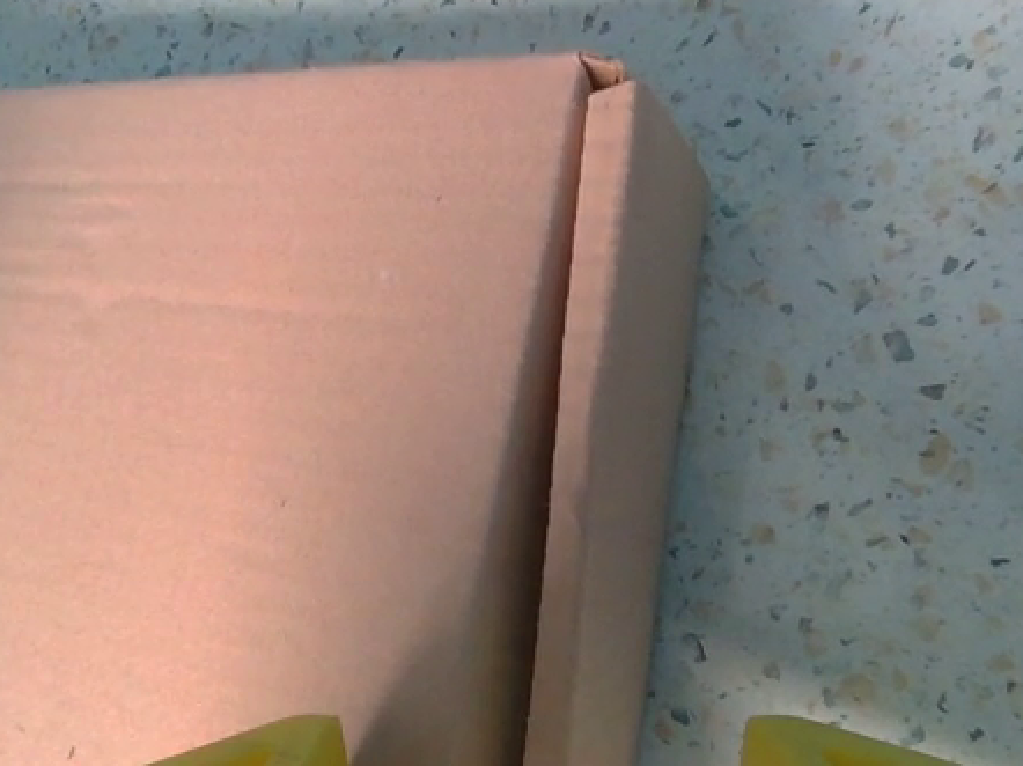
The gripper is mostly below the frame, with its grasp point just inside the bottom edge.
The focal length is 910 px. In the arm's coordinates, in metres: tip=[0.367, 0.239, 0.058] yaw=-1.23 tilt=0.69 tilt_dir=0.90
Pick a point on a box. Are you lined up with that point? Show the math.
Box: pixel (230, 403)
Where the gripper would land if lowered vertically: (573, 741)
Offset right in the image ≈ -0.042 m
Offset up in the image ≈ 0.039 m
Image right, in the arm's axes = (cos(yaw), sin(yaw)) = (cos(-1.23), sin(-1.23)) = (0.334, -0.942)
Image up, in the arm's axes = (-sin(yaw), cos(yaw)) = (0.942, 0.334)
Move = offset right * image right + offset up * image up = -0.042 * (0.334, -0.942) + 0.039 * (0.942, 0.334) = (0.023, 0.053) m
Target = tip + move = (0.367, 0.239) + (0.023, 0.053) = (0.390, 0.292) m
Distance to move = sqrt(0.023^2 + 0.053^2) = 0.058 m
Lined up (within 0.02 m)? 0.058 >= 0.02, so no
